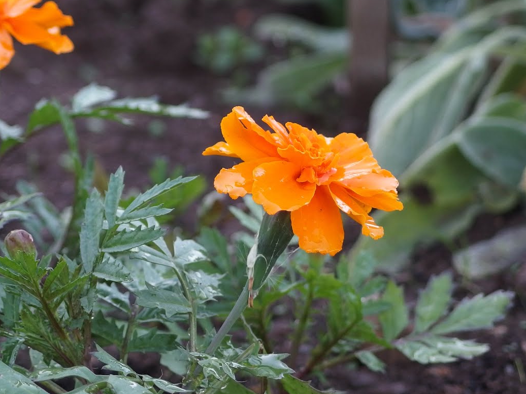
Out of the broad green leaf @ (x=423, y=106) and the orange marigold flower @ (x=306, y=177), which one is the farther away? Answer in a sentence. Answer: My answer is the broad green leaf.
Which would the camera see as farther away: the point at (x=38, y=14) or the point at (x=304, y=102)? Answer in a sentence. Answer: The point at (x=304, y=102) is further away.
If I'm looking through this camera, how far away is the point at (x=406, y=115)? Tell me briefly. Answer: 19.8 inches.
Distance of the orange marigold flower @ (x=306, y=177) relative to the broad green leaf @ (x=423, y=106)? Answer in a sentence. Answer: I'd say 8.8 inches.
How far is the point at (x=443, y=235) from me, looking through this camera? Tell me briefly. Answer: Estimated at 19.2 inches.
